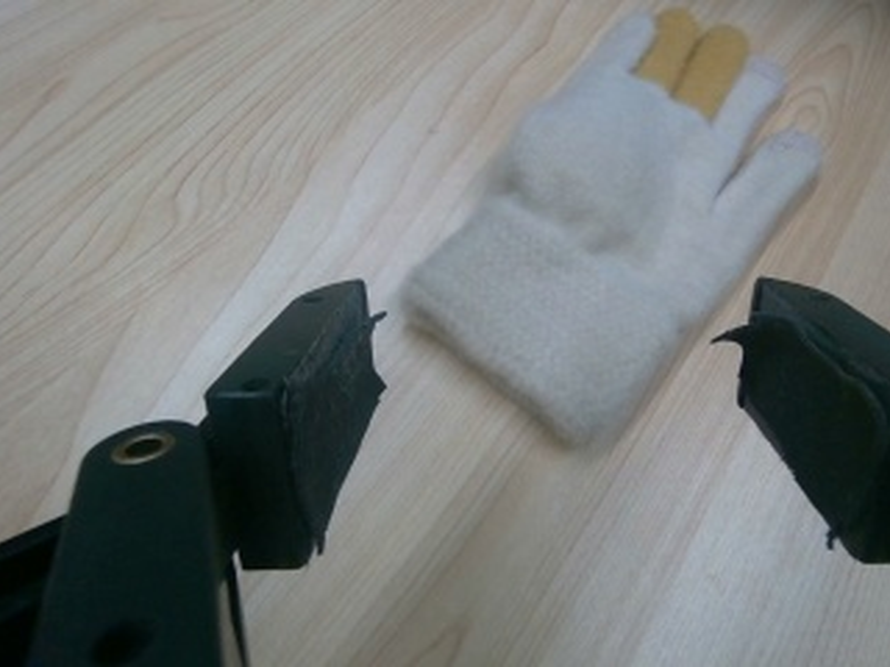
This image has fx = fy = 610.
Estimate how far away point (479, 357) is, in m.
0.18
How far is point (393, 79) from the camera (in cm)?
24.1
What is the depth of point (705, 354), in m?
0.20
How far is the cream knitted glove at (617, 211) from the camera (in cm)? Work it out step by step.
Physical size ≈ 9.2 cm
Edge pixels: (515, 131), (725, 296)
Size in the image = √((725 - 515)² + (296 - 131)²) = 267 px
Depth = focal length · physical size / size in the image = 610 · 9.2 / 267 = 21.0 cm
